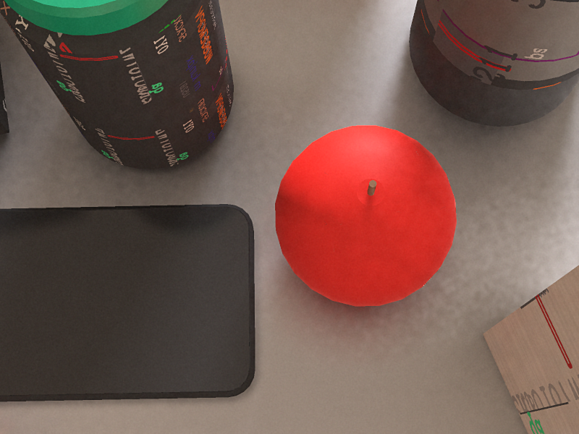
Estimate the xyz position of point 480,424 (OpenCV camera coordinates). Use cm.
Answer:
(7.5, 8.1, 36.0)

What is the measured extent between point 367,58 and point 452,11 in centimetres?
7.8

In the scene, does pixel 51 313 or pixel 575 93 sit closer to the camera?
pixel 51 313

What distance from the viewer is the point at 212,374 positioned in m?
0.36

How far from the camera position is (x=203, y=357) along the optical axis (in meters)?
0.36

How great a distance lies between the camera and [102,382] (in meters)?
0.36

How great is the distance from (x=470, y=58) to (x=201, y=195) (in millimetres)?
123

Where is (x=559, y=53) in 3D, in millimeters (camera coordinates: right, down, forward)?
(94, -57, 323)

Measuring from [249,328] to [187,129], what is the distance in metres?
0.08

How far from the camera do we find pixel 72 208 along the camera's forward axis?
37.7cm

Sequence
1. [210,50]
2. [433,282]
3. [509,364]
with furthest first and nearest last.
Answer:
[433,282], [509,364], [210,50]

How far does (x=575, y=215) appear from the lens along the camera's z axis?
0.38 m

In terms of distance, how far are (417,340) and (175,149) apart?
0.12 metres

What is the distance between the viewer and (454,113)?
39.3 cm

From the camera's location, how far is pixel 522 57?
32.7cm

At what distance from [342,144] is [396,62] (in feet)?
0.28

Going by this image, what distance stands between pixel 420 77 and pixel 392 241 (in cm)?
10.3

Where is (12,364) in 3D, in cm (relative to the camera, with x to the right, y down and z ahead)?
(-10.8, 5.8, 36.1)

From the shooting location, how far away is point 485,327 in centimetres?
37.0

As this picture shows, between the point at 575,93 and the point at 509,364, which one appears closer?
the point at 509,364

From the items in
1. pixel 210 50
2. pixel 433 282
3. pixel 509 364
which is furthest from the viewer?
pixel 433 282

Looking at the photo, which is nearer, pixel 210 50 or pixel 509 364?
pixel 210 50

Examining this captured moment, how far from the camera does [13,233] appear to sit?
37.4 cm
